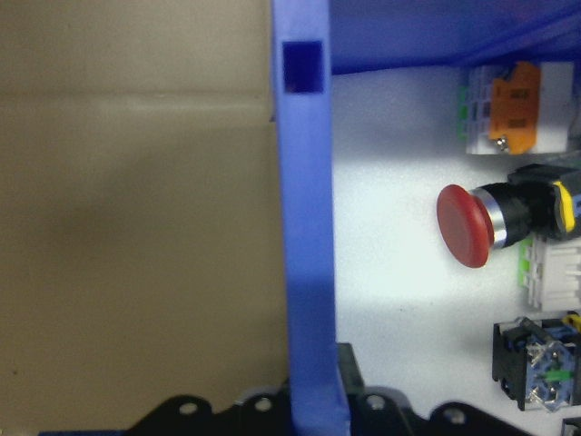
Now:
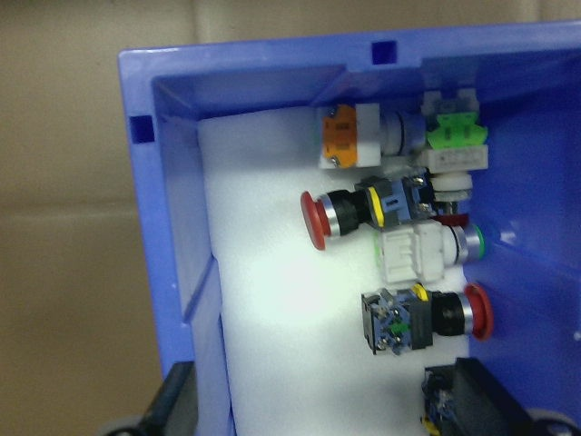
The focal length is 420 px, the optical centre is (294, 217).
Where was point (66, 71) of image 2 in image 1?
out of view
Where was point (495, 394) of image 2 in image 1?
on the gripper
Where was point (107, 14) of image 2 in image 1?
out of view
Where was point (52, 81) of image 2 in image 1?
out of view
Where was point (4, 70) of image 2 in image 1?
out of view
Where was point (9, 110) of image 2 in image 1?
out of view
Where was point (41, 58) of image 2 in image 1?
out of view
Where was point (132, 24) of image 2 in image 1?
out of view
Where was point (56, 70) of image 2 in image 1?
out of view
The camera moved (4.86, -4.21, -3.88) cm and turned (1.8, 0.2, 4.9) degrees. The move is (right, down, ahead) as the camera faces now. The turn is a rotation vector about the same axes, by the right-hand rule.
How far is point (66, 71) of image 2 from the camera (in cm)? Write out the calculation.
In image 1: out of view, so can't triangulate
Estimated depth ≈ 25.7 cm
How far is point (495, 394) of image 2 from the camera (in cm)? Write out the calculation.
In image 1: it moves with the camera, so can't triangulate
Estimated depth ≈ 11.9 cm
